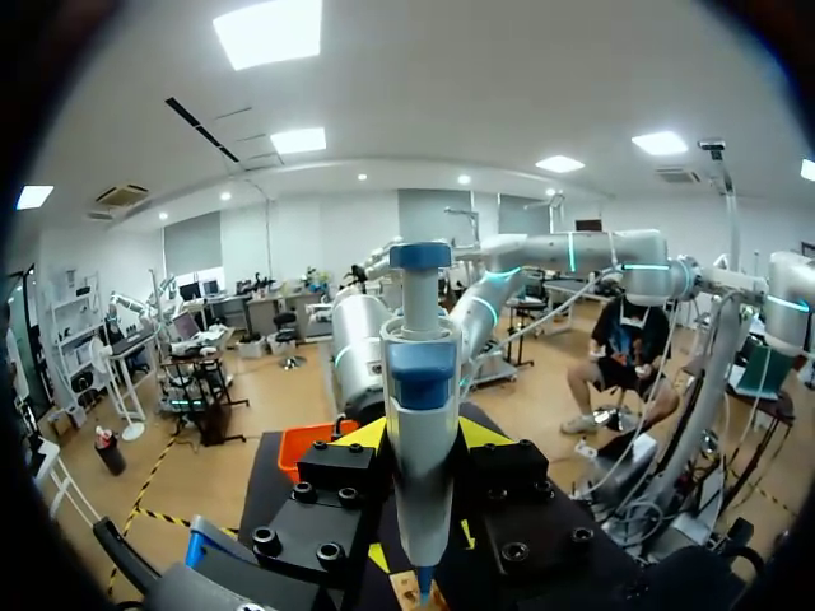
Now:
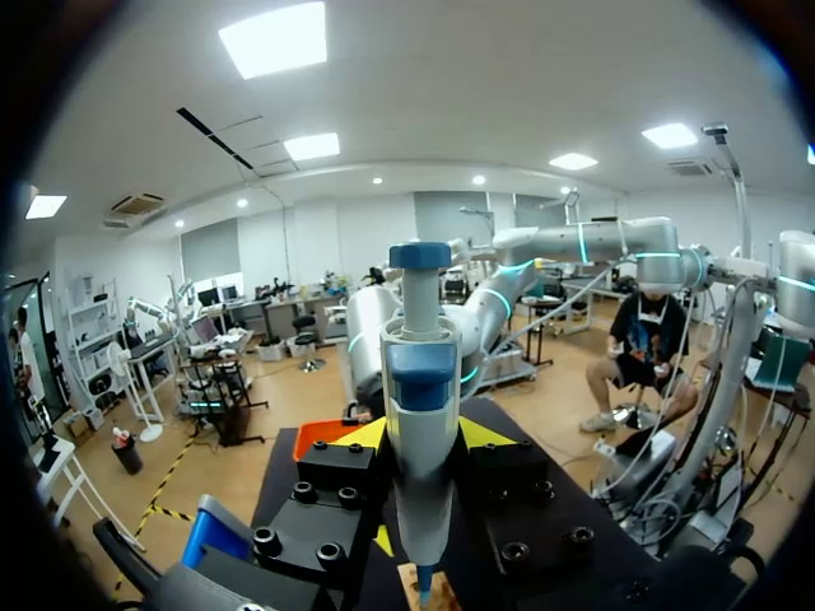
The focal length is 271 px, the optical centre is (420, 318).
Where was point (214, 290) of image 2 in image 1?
[195, 285]
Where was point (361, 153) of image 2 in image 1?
[347, 149]
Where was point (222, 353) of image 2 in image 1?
[203, 350]
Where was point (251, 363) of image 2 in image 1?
[231, 359]
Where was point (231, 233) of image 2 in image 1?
[213, 227]
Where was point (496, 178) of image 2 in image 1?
[481, 178]
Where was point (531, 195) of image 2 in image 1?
[516, 195]
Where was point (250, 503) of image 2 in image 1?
[236, 505]
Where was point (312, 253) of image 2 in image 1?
[294, 249]
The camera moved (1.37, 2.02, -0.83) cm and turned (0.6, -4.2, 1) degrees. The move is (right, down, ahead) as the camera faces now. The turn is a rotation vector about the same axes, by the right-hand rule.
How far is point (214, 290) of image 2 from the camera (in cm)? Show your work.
Match in image 1: (195, 285)
Lens distortion: too large to triangulate
Estimated depth: about 442.7 cm
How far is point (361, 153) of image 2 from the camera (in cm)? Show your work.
Match in image 1: (347, 149)
Lens distortion: too large to triangulate
Estimated depth: about 303.1 cm
